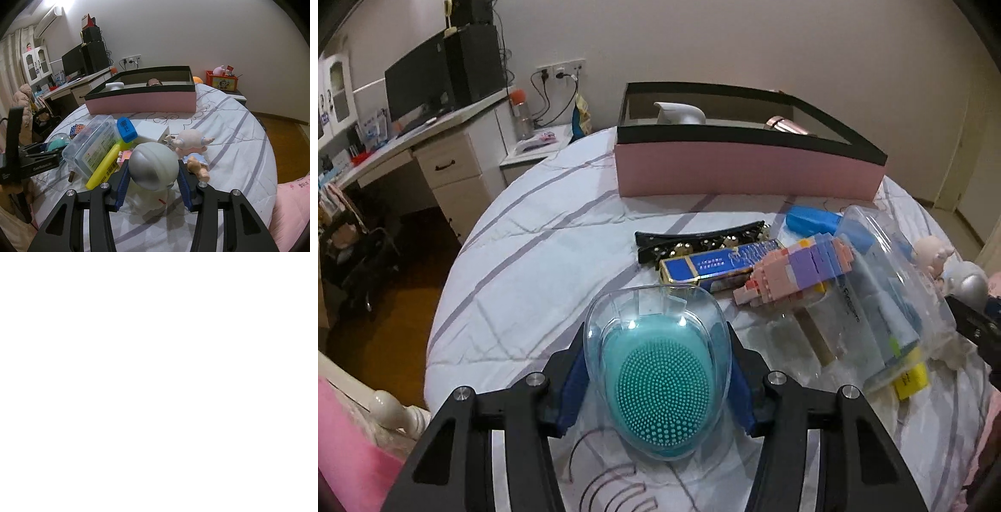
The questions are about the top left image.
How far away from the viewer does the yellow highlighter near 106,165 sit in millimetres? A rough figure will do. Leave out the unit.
143
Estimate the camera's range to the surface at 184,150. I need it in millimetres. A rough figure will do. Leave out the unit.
135
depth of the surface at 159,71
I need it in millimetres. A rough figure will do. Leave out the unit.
399
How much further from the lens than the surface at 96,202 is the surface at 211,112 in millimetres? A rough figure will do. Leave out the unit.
165
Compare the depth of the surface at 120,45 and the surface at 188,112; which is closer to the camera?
surface at 188,112
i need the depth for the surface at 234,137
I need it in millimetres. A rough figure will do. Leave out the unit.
159
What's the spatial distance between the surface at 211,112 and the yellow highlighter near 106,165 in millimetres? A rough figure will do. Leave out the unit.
212
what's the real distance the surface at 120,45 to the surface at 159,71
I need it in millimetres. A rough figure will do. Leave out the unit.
1147
